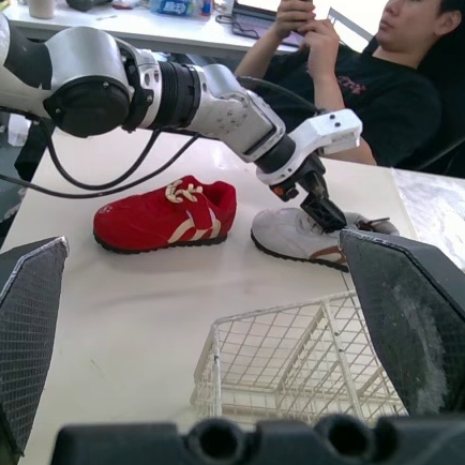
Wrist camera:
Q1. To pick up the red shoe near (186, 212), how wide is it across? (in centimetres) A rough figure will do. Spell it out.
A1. seven centimetres

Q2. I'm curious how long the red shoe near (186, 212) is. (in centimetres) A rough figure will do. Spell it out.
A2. sixteen centimetres

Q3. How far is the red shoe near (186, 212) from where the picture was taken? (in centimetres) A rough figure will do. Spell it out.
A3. forty-five centimetres

